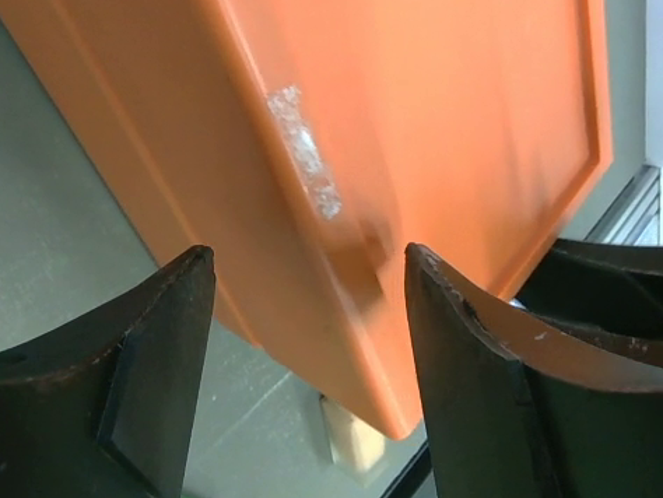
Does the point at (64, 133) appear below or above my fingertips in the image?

The point at (64, 133) appears above the fingertips in the image.

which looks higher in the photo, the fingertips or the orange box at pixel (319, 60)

The orange box at pixel (319, 60) is higher in the photo.

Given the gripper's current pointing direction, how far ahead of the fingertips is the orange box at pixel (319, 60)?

Something like 0.020 m.

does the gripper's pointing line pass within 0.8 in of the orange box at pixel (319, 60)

No.

